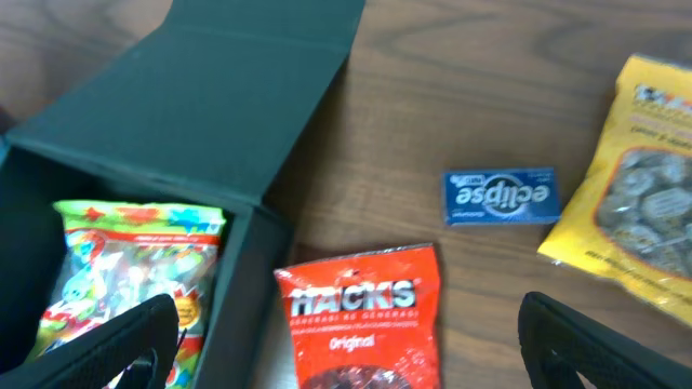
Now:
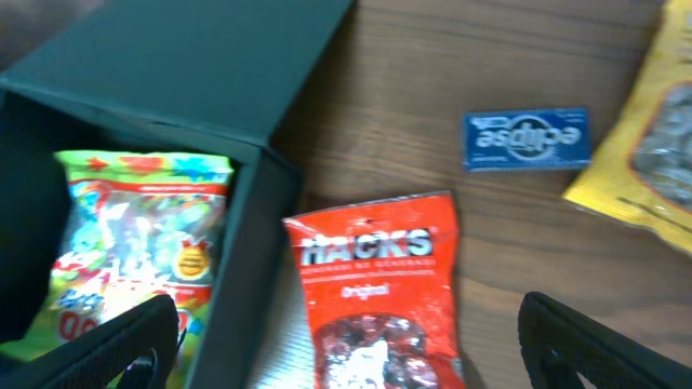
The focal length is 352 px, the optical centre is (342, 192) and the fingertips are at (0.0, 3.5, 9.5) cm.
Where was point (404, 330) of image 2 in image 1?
[389, 382]
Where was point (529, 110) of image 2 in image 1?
[503, 170]
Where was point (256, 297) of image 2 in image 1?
[245, 349]
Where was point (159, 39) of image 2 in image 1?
[161, 100]
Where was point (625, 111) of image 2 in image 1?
[589, 172]
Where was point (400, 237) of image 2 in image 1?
[385, 288]
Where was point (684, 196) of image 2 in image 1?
[646, 251]
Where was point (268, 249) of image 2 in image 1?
[258, 300]
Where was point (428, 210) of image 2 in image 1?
[413, 262]
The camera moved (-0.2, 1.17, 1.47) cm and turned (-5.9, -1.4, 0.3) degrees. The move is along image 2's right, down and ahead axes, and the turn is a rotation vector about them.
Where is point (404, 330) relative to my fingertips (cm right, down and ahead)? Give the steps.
Match in image 1: (389, 382)
Lens distortion: small
With the camera's turn undone = (389, 382) rotated by (5.9, 1.4, -0.3) degrees = (396, 338)
Shift in x = 396 - 404 = -8 px, too small to triangulate
Depth: about 21.2 cm
Right of the camera = (x - centre x) * depth / focal length = (404 - 342) * 21.2 / 352 = 3.7 cm
Down from the camera = (y - centre y) * depth / focal length = (330 - 192) * 21.2 / 352 = 8.3 cm
From the fingertips = (right, down, depth) - fingertips = (3.7, 8.3, 21.2) - (0.0, 3.5, 9.5) = (3.7, 4.8, 11.7) cm
Between the fingers? no
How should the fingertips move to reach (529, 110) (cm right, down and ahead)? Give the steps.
Match in image 1: (503, 170)
Lens distortion: small
With the camera's turn undone = (503, 170) rotated by (5.9, 1.4, -0.3) degrees = (515, 132)
Shift in y = 132 - 110 = 22 px
Pixels from centre = 132 - 192 = -60 px
Depth = (focal length * move down - pixels from centre * move ahead) / shift = (352 * 1.17 - (-60) * 1.47) / 22 = (411.84 - (-88.2)) / 22 = 500.04 / 22 = 22.7 cm
Right of the camera = (x - centre x) * depth / focal length = (529 - 342) * 22.7 / 352 = 12.1 cm
Down from the camera = (y - centre y) * depth / focal length = (110 - 192) * 22.7 / 352 = -5.3 cm
From the fingertips = (right, down, depth) - fingertips = (12.1, -5.3, 22.7) - (0.0, 3.5, 9.5) = (12.1, -8.8, 13.2) cm
Between the fingers? no
